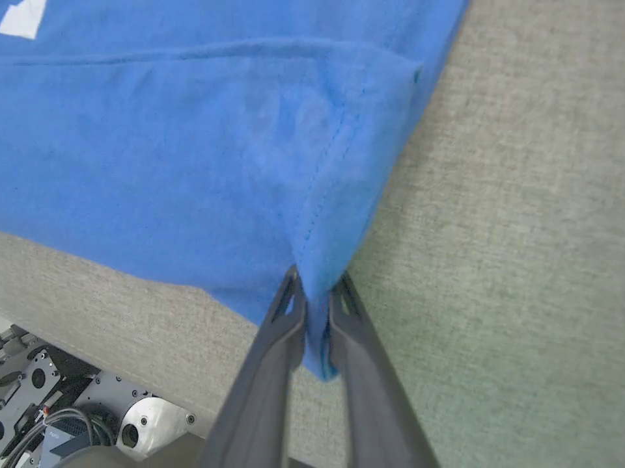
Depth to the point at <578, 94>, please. Looks like 0.089m.
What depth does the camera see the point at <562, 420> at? It's about 0.098m away.
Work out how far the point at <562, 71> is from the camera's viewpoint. I'd say 0.089m.
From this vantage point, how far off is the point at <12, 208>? Looks like 0.147m.
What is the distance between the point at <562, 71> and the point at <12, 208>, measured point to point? About 0.223m.
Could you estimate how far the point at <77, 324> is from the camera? Its depth is about 0.161m.
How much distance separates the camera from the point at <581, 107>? I'd say 0.089m.
